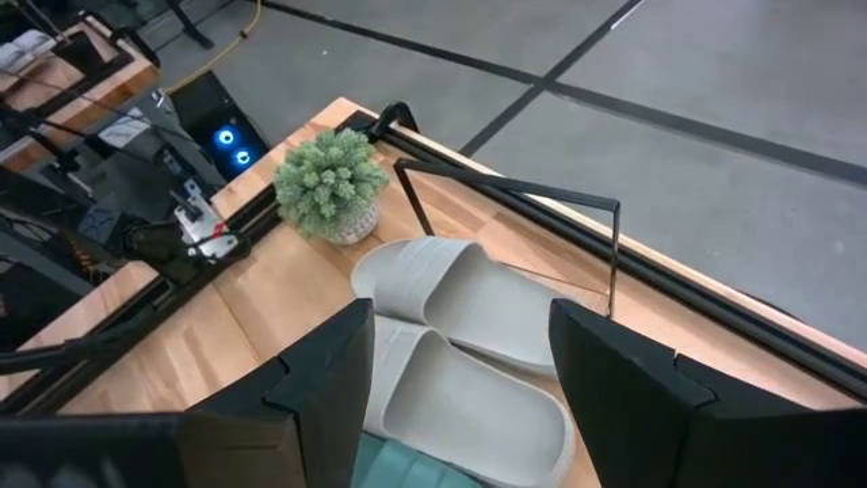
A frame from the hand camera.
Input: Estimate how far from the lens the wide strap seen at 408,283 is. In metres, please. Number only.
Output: 0.417
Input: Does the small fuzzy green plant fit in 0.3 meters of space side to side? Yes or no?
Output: Yes
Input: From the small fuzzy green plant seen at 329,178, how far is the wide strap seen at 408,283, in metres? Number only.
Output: 0.188
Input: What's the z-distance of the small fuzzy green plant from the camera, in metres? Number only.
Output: 0.527
